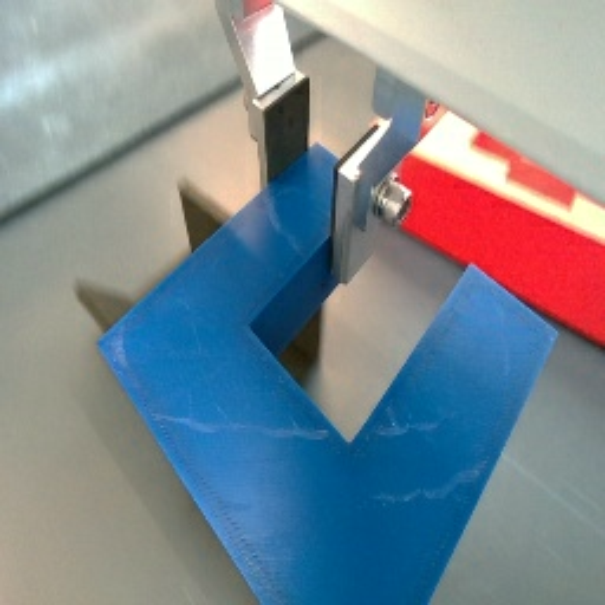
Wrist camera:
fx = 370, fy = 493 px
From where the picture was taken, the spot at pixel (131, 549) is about 17.5 cm away.
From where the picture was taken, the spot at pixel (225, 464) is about 10.4 cm away.
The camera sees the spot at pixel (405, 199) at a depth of 12.2 cm.
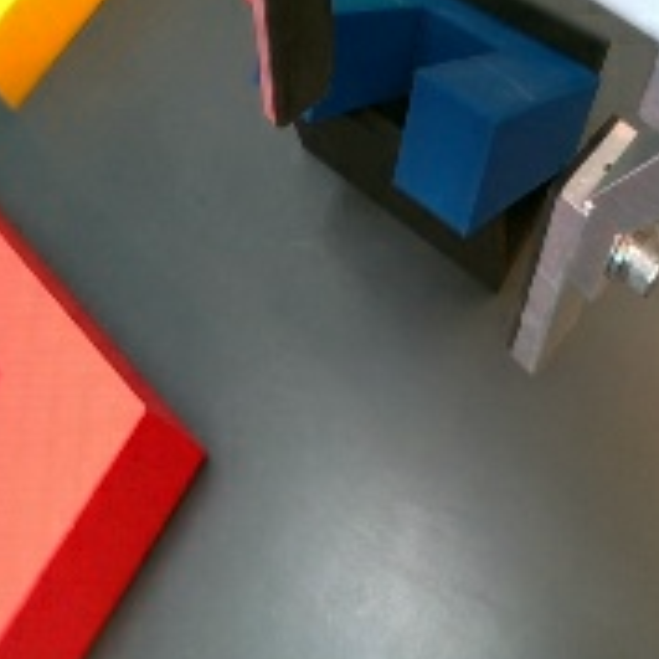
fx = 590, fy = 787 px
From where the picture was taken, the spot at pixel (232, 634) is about 23.9 cm away.
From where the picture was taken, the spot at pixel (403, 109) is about 28.9 cm away.
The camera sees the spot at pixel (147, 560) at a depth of 25.9 cm.
